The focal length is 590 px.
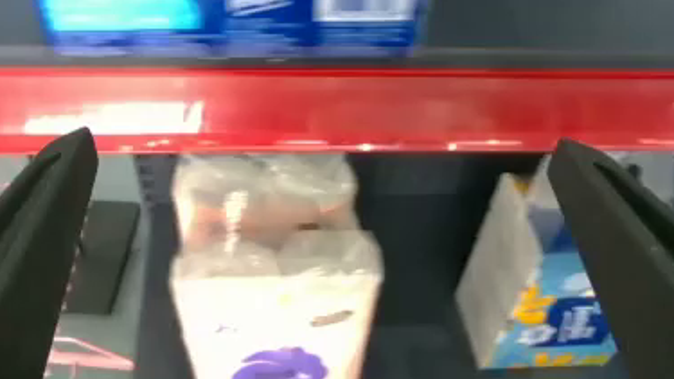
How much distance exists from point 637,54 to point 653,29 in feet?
0.09

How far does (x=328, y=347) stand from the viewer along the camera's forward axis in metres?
0.50

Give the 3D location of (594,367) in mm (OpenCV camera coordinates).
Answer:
(264, 185, 643)

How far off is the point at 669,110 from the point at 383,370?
409mm

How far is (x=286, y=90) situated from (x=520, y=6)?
0.14 metres

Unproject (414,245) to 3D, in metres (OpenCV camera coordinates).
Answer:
(0.088, 0.068, 0.719)

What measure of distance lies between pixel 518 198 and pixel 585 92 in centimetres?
25.1

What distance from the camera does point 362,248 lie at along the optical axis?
47.6cm

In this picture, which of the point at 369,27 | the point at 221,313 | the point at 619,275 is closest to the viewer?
the point at 619,275

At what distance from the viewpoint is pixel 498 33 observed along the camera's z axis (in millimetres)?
288

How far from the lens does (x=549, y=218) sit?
500mm

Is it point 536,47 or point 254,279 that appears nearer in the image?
point 536,47

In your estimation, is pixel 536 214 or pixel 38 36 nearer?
pixel 38 36

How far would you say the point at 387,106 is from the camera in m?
0.27

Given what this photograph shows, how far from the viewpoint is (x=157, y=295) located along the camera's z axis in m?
0.66

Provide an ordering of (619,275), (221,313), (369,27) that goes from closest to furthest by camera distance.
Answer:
(619,275), (369,27), (221,313)

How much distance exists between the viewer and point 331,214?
0.52 meters

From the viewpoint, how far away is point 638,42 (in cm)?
29.4

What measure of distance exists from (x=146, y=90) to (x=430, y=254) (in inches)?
20.29

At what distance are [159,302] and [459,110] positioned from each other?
48.6 cm

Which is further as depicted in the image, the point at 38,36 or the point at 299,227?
the point at 299,227

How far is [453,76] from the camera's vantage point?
267mm

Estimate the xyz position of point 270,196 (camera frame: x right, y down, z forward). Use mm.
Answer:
(-60, 7, 513)
